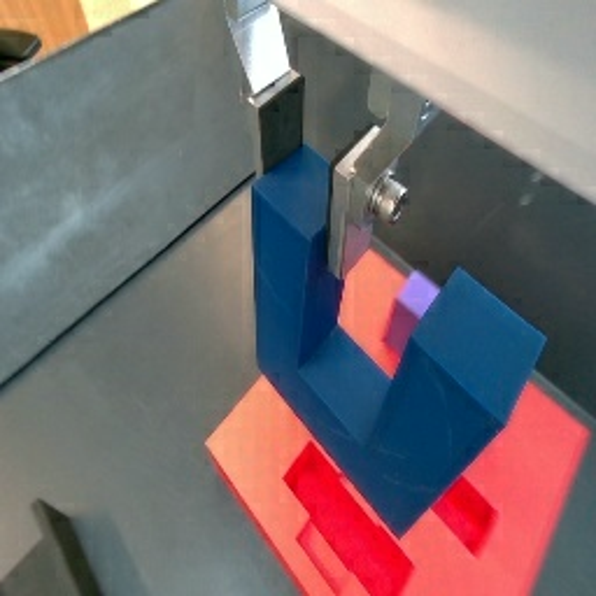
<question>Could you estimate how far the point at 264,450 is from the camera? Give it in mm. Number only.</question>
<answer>304</answer>
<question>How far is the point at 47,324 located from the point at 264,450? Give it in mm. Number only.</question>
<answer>286</answer>
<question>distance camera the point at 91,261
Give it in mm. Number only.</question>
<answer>434</answer>
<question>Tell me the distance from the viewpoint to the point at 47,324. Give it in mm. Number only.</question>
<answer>411</answer>
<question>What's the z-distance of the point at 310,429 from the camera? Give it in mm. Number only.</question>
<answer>193</answer>
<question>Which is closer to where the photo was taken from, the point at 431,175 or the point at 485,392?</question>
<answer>point at 485,392</answer>
